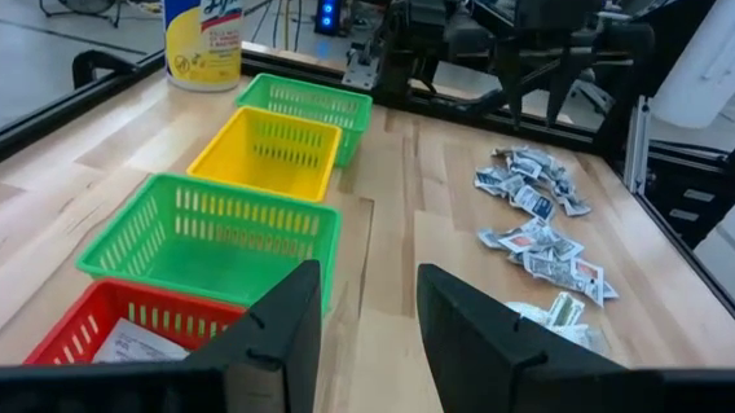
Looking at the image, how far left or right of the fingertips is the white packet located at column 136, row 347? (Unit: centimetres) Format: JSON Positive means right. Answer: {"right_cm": -13}
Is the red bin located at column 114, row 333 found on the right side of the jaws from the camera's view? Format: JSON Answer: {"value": false}
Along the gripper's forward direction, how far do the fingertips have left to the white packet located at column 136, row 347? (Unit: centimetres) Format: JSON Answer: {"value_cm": 10}
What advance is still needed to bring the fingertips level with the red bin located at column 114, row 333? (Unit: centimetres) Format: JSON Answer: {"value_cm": 11}
